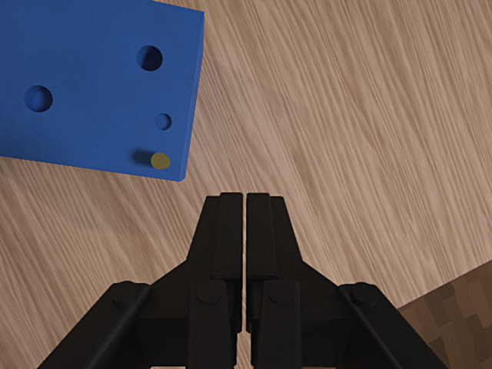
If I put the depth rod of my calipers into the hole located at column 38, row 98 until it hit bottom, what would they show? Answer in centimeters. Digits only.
1
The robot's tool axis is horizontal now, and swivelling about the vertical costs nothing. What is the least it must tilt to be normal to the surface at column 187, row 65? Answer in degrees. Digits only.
90
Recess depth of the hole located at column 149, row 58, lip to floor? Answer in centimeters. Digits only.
2
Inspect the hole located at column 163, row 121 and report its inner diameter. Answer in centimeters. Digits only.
1
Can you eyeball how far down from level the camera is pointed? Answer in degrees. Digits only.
81
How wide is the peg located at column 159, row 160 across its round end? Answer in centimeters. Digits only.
1
